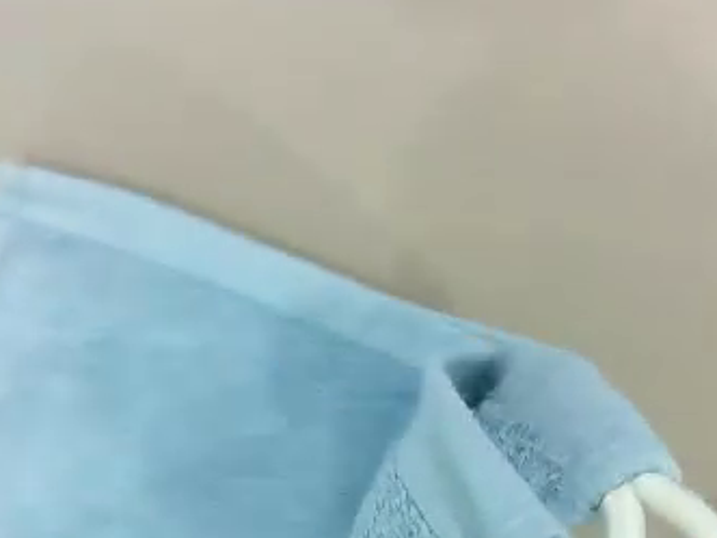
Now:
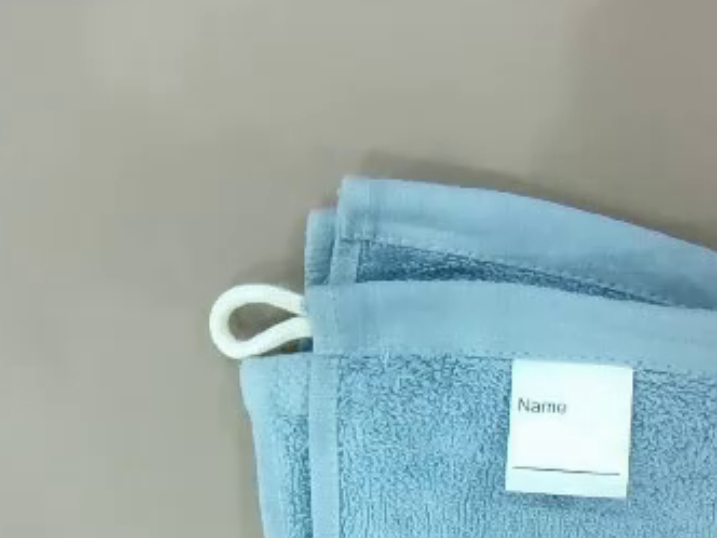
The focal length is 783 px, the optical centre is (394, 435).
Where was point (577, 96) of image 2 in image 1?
[198, 118]
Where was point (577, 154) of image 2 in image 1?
[190, 163]
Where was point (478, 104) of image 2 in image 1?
[121, 119]
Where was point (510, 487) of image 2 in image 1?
moved
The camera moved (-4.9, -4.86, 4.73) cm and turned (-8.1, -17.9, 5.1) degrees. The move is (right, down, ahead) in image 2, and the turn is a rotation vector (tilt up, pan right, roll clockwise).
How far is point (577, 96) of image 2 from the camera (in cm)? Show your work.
Same point in image 1: (198, 118)
Lens distortion: too large to triangulate
Estimated depth ≈ 18.8 cm
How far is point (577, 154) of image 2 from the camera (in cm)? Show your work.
Same point in image 1: (190, 163)
Lens distortion: too large to triangulate
Estimated depth ≈ 19.2 cm
